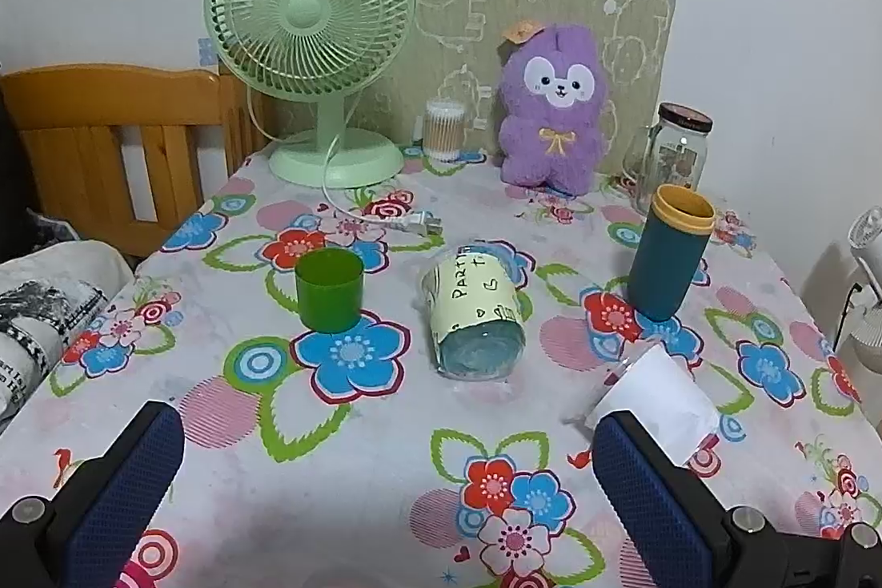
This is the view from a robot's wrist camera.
If this photo were flipped top to bottom, would the green cup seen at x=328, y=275 appear to the left or right of the purple plush toy? Answer: Left.
Suppose the picture is mirrored left-to-right. Is the green cup then to the right or left of the purple plush toy? Answer: Right.
If the camera were focused on the purple plush toy, would switching to the green cup mean focusing nearer? Answer: Yes.
Would the green cup take up less room on the table than the purple plush toy? Answer: Yes.
Claim one: the green cup is longer than the purple plush toy. Claim two: the green cup is shorter than the purple plush toy. Which one can be accepted, claim two or claim one? Answer: Claim two.
If the photo were a map with north at the top, would the purple plush toy be south of the green cup? Answer: No.
